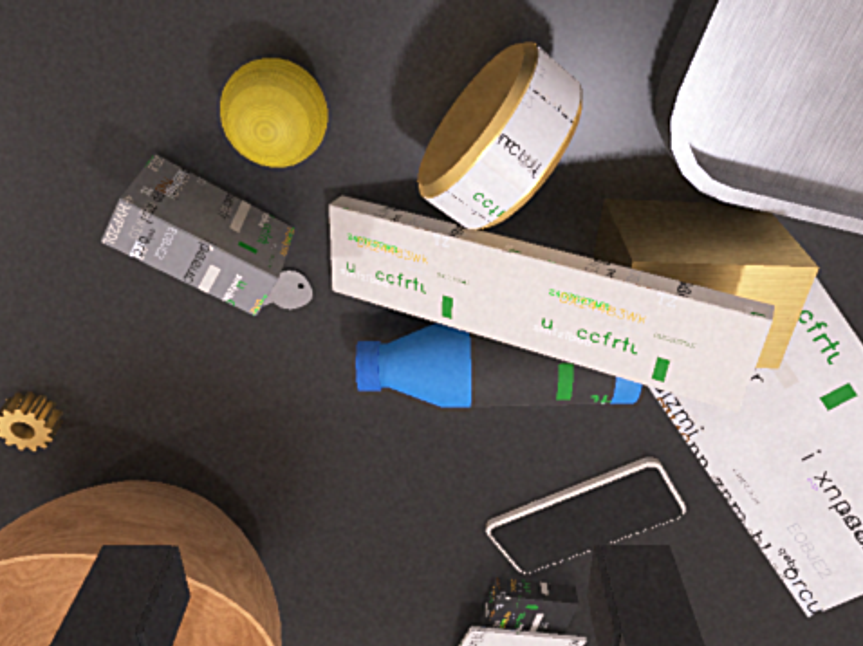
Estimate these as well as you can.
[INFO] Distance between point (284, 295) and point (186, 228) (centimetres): 9.1
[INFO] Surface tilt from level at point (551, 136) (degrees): 33
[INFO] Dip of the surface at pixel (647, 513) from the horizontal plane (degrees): 0
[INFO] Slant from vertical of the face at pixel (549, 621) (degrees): 90
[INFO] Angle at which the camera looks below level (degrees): 55
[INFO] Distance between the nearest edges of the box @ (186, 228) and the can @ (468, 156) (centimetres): 8.4
